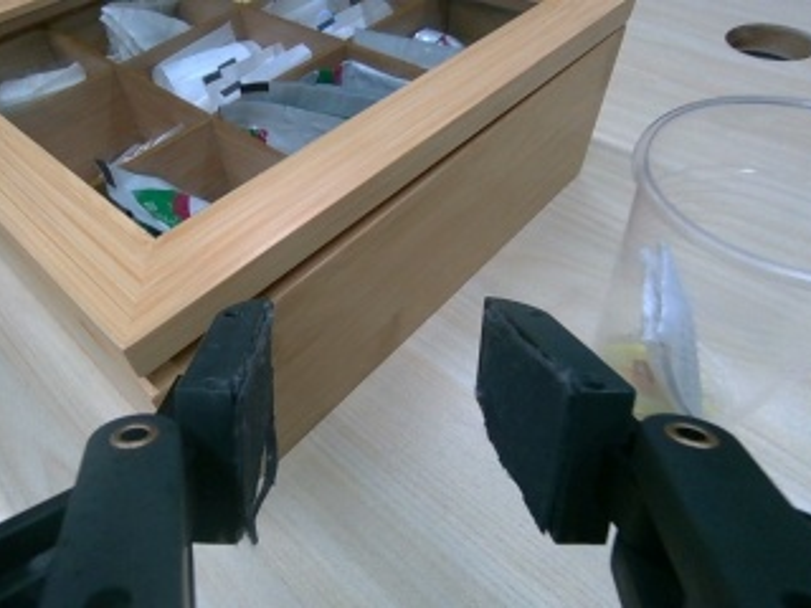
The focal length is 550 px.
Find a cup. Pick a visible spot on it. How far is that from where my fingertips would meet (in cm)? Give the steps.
Where the fingertips would meet: pixel (371, 335), depth ≈ 11.2 cm
Cup: pixel (733, 307), depth ≈ 12.6 cm
Forward = object depth - fingertip depth = 12.6 - 11.2 = 1.4 cm
Right of the fingertips ≈ 8.5 cm
Down from the fingertips ≈ -0.6 cm
Distance = sqrt(forward^2 + right^2 + down^2) = sqrt(1.4^2 + 8.5^2 + (-0.6)^2) = 8.6 cm
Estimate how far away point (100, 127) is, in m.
0.24
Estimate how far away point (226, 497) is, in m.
0.07
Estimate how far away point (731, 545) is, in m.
0.05
